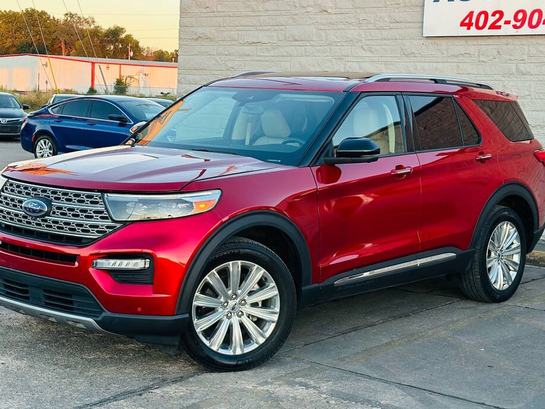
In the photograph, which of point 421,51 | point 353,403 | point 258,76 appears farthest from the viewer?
point 421,51

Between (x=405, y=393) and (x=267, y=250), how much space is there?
3.83 ft

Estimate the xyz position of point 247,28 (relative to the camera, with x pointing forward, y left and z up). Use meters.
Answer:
(12.30, 0.36, 2.47)

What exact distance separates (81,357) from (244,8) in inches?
308

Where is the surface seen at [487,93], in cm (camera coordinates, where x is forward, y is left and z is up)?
(766, -187, 96)

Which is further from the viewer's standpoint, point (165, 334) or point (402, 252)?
point (402, 252)

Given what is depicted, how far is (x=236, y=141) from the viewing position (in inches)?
242

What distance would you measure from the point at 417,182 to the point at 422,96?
2.58ft

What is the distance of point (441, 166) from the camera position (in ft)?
22.2

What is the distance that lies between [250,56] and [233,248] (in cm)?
748

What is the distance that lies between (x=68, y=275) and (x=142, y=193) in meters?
0.63

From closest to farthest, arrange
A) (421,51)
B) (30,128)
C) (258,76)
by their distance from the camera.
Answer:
1. (258,76)
2. (421,51)
3. (30,128)

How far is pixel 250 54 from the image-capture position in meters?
12.3

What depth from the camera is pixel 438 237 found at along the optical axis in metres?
6.74

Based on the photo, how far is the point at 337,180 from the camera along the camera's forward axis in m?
5.85

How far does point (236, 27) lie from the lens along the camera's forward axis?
12370mm

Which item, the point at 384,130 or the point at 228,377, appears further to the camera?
the point at 384,130

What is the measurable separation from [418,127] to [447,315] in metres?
1.52

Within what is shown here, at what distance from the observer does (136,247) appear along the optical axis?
4.88 m

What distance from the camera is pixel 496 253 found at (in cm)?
749

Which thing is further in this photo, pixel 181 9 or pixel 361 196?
pixel 181 9

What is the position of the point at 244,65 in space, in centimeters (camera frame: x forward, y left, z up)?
(1235, 39, 195)

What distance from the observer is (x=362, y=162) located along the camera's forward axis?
603 centimetres
